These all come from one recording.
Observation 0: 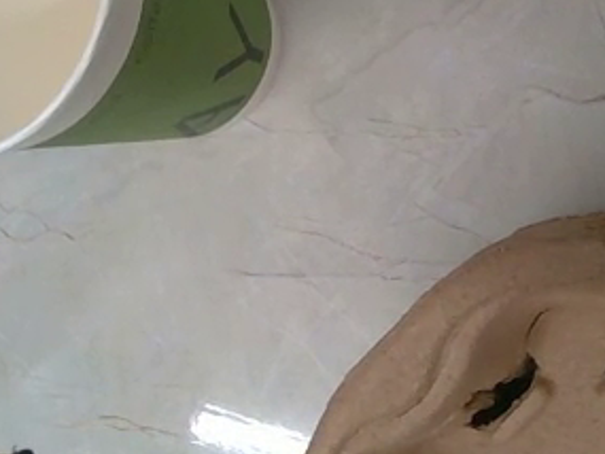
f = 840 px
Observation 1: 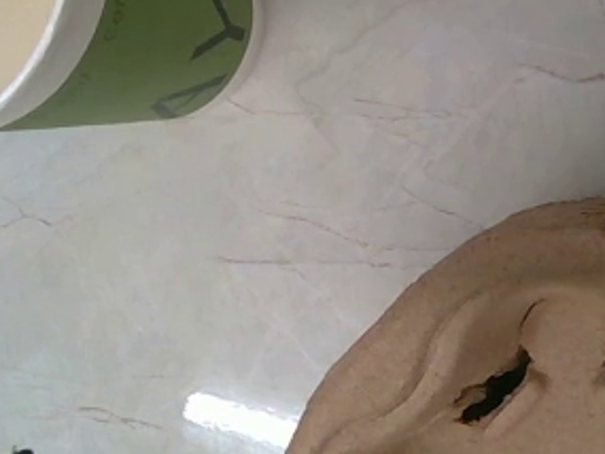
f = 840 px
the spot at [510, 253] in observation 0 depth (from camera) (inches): 6.3
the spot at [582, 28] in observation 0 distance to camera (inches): 9.6
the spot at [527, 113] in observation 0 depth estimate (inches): 9.9
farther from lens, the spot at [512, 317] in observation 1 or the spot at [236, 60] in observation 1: spot at [236, 60] in observation 1
